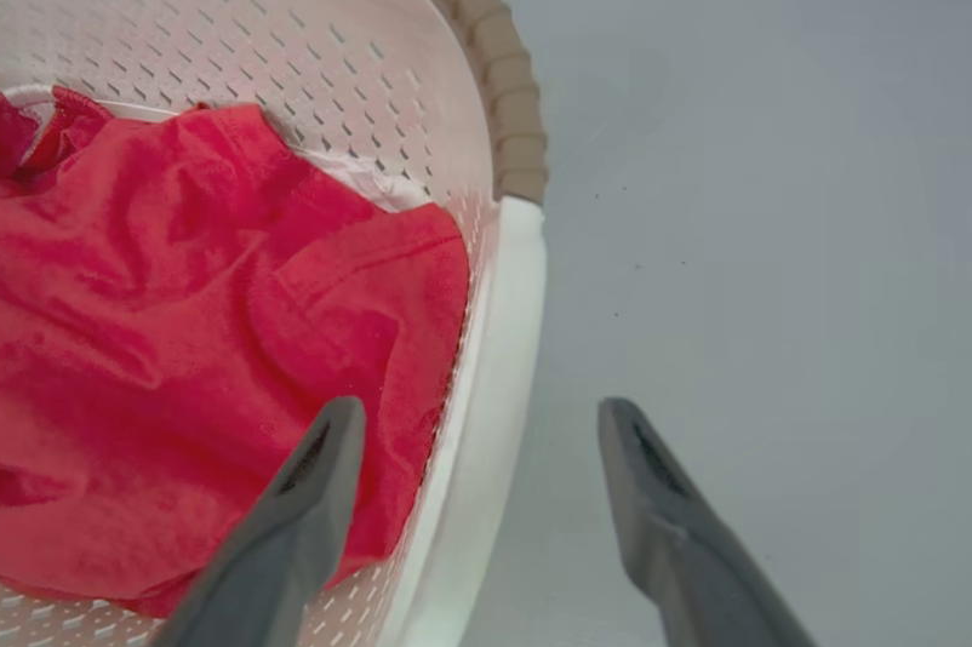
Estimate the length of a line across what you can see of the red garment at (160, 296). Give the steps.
Physical span ≈ 19.8 cm
Opposite edges: (106, 599), (194, 111)
Span in pixels = sqrt((194 - 106)^2 + (599 - 111)^2) = 496 px
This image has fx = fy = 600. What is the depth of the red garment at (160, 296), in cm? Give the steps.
Distance from the camera = focal length * physical span / span in pixels = 600 * 19.8 / 496 = 24.0 cm
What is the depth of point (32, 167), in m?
0.27
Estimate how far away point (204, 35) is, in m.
0.22
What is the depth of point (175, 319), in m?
0.23
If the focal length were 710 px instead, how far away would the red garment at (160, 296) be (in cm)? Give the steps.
Distance from the camera = focal length * physical span / span in pixels = 710 * 19.8 / 496 = 28.3 cm
